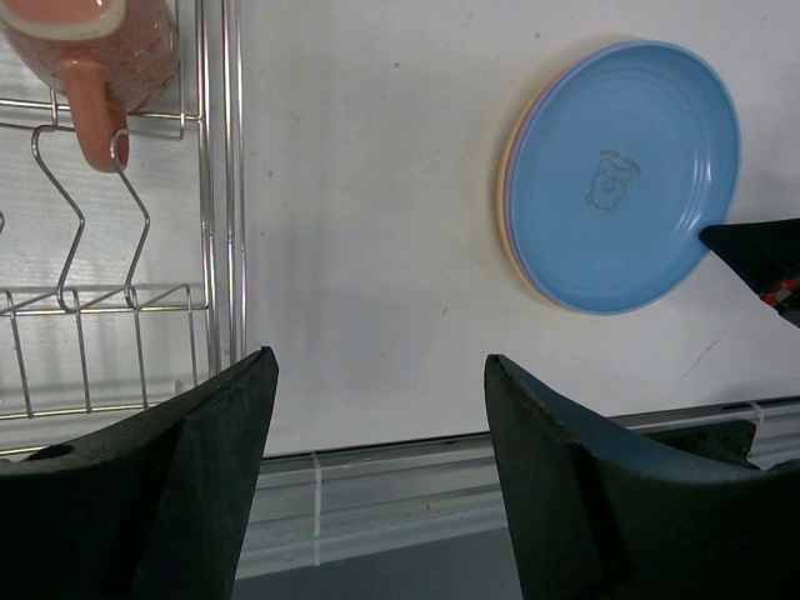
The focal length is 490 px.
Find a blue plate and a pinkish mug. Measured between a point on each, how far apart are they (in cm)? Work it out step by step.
Blue plate: at (623, 168), depth ≈ 38.2 cm
Pinkish mug: at (106, 53), depth ≈ 18.3 cm
Difference across the image ≈ 28.8 cm
Depth difference = 38.2 - 18.3 = 19.9 cm
Total distance = √(difference across the image² + depth difference²) = √(28.8² + 19.9²) = 35.0 cm
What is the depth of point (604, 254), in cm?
40.1
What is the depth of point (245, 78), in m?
0.30
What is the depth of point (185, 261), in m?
0.31
